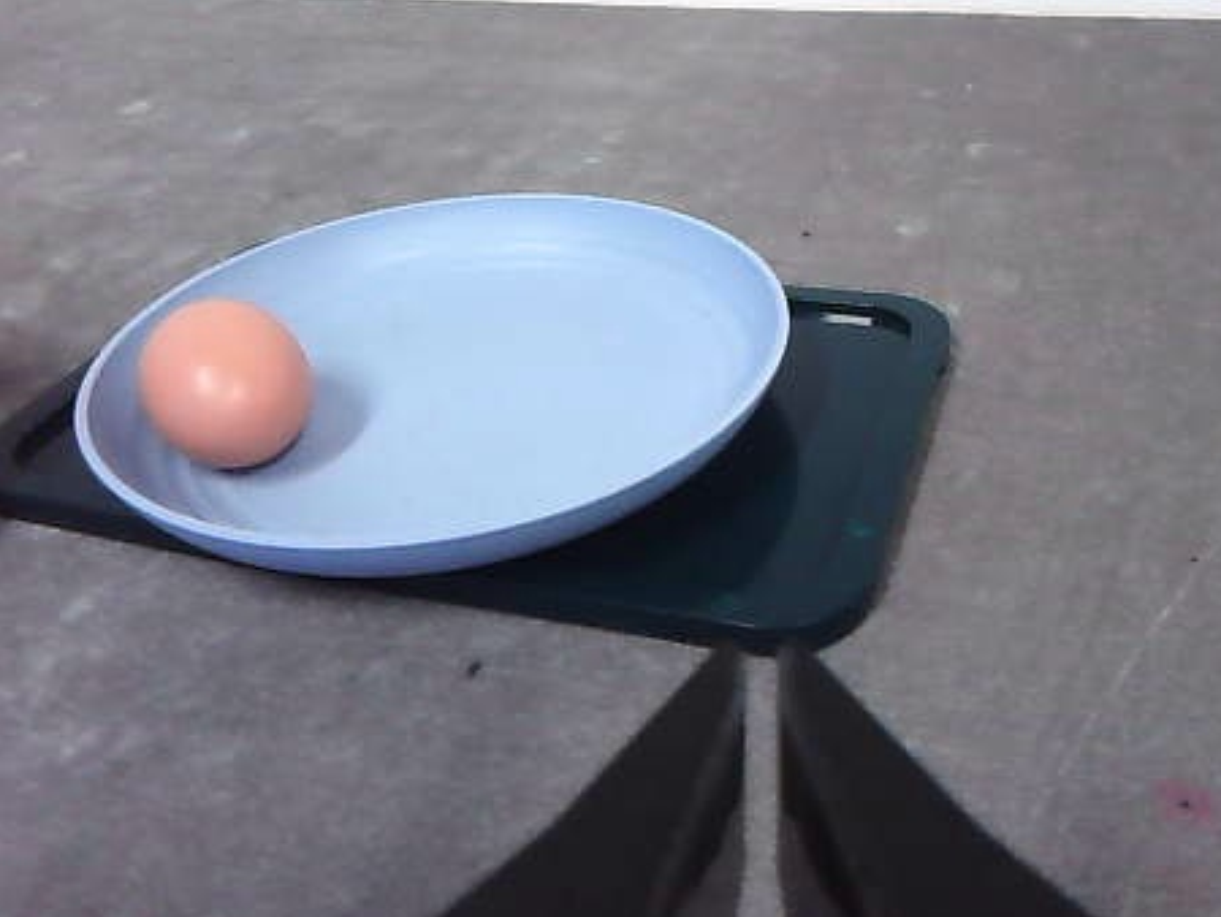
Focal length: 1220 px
Measured point to point, the plate at (535, 359) and the egg at (223, 373) are 9.4 centimetres apart.
The egg has a width of 4.9 centimetres.
Between the egg and the plate, the one closer to the camera is the egg.
